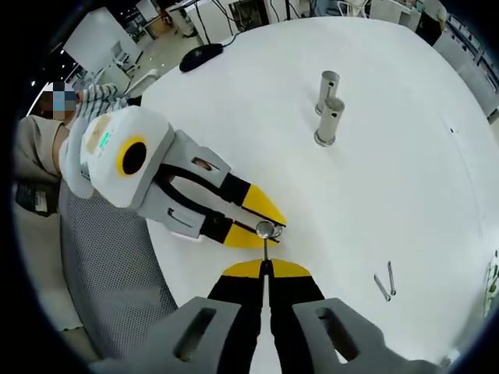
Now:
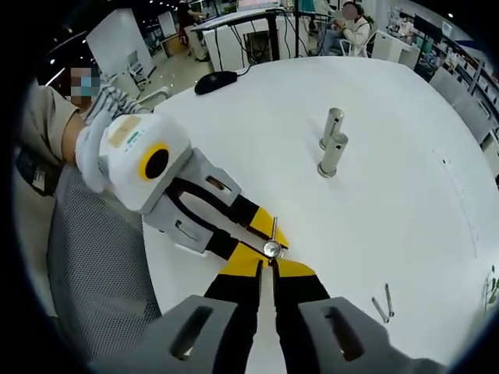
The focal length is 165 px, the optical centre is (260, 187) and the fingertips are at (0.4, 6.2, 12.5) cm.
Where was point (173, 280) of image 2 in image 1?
[181, 266]
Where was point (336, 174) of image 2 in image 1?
[334, 143]
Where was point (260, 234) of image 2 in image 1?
[254, 212]
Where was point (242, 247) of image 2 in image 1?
[236, 228]
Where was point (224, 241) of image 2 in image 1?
[217, 225]
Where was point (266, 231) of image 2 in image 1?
[260, 210]
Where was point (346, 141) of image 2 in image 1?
[342, 108]
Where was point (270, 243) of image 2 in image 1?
[263, 224]
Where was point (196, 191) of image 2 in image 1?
[184, 174]
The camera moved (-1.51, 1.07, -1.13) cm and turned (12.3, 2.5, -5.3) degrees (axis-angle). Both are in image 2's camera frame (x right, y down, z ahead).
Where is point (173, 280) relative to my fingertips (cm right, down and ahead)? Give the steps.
Match in image 1: (181, 266)
Lens distortion: too large to triangulate
Depth ≈ 16.5 cm
Right of the camera ≈ -11.1 cm
Down from the camera ≈ 11.9 cm
From the fingertips = (right, down, depth) − fingertips = (-11.1, 11.9, 16.5) − (0.4, 6.2, 12.5) = (-11.5, 5.7, 4.0) cm
Between the fingers? no
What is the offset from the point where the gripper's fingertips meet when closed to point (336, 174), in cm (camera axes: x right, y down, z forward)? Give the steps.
Match in image 1: (334, 143)
Lens distortion: too large to triangulate
Depth ≈ 20.2 cm
Right of the camera ≈ 10.1 cm
Down from the camera ≈ -1.7 cm
From the fingertips = (right, down, depth) − fingertips = (10.1, -1.7, 20.2) − (0.4, 6.2, 12.5) = (9.7, -7.9, 7.7) cm
Between the fingers? no
